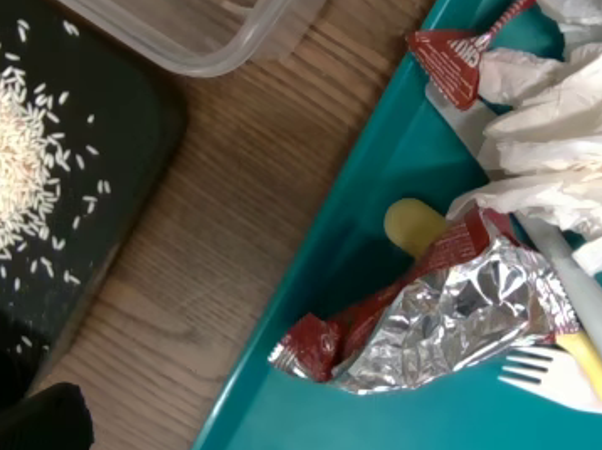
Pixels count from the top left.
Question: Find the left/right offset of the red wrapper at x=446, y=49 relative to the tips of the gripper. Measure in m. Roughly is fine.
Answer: Just about 0.04 m right.

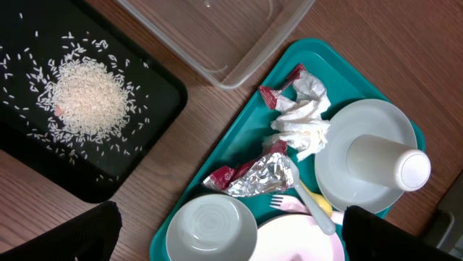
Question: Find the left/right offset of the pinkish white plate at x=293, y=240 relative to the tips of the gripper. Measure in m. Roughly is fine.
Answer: Just about 0.10 m right.

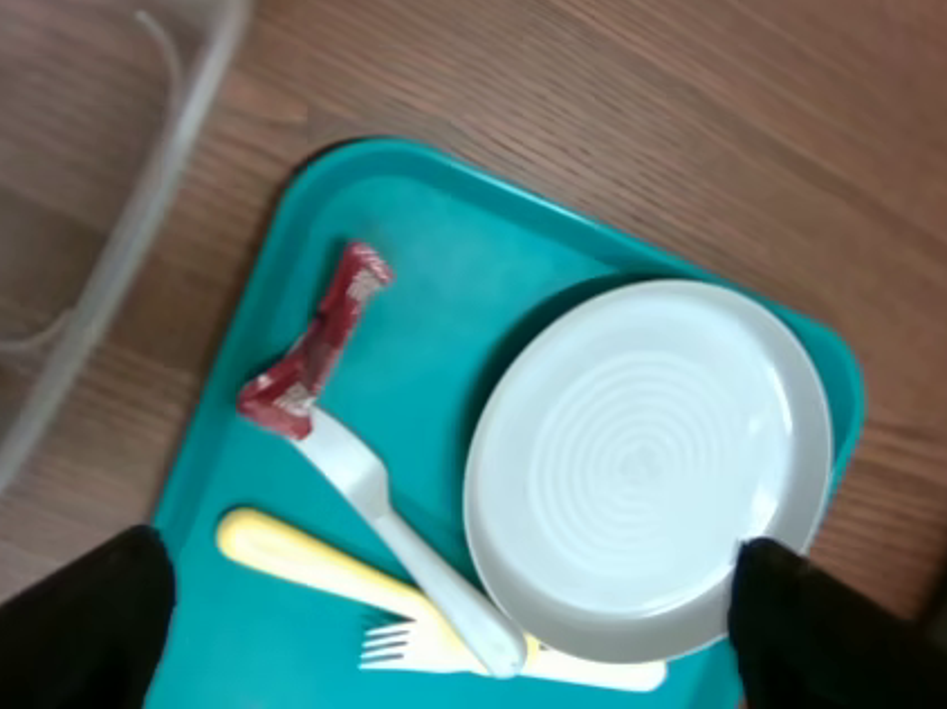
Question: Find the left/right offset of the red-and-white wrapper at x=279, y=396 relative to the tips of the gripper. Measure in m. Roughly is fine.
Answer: Just about 0.07 m left.

